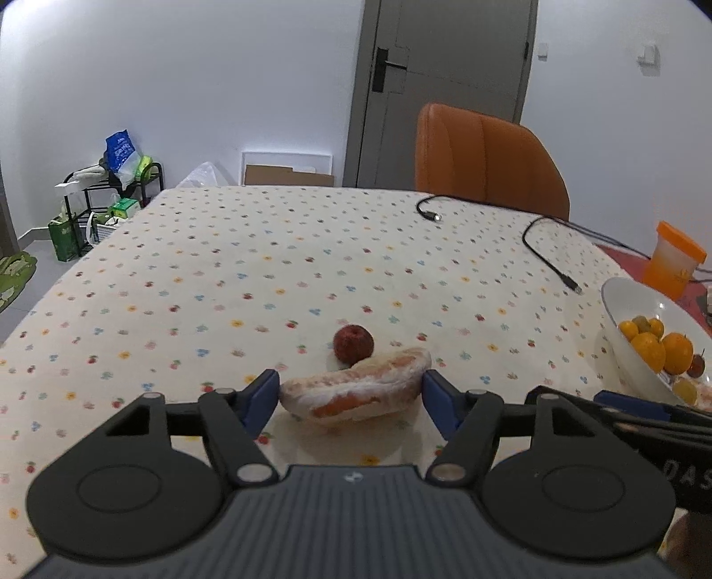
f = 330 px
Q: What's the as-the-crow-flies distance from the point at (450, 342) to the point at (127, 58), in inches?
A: 77
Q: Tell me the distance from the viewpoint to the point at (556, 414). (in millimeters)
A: 82
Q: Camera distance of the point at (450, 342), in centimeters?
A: 22
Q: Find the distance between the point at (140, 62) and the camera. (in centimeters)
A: 110
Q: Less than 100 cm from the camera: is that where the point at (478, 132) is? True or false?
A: True.
